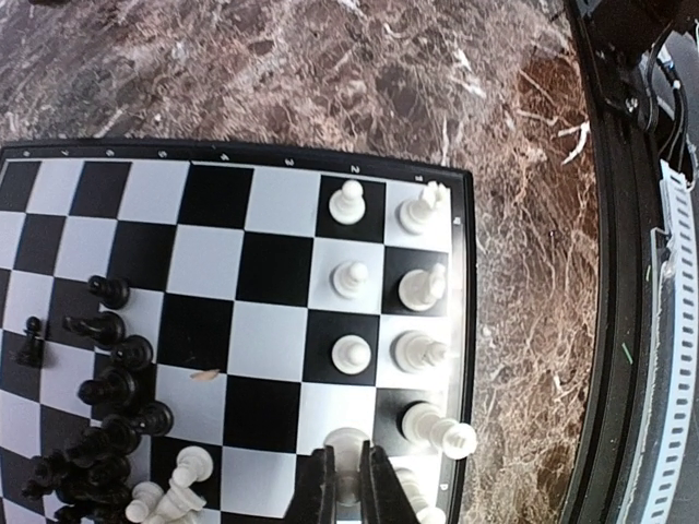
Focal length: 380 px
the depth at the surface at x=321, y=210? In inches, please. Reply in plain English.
The z-distance from the camera to the surface at x=321, y=210 is 6.6 in.
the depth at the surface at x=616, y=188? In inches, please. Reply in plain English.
The z-distance from the camera to the surface at x=616, y=188 is 8.5 in.
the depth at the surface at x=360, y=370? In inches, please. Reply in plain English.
The z-distance from the camera to the surface at x=360, y=370 is 5.9 in.
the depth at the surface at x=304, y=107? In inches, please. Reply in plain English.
The z-distance from the camera to the surface at x=304, y=107 is 7.9 in.
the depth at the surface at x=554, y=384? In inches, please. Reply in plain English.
The z-distance from the camera to the surface at x=554, y=384 is 7.1 in.
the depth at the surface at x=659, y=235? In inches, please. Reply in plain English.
The z-distance from the camera to the surface at x=659, y=235 is 8.3 in.
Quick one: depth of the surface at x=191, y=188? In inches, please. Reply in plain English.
Seen from the camera, the surface at x=191, y=188 lies at a depth of 6.5 in.
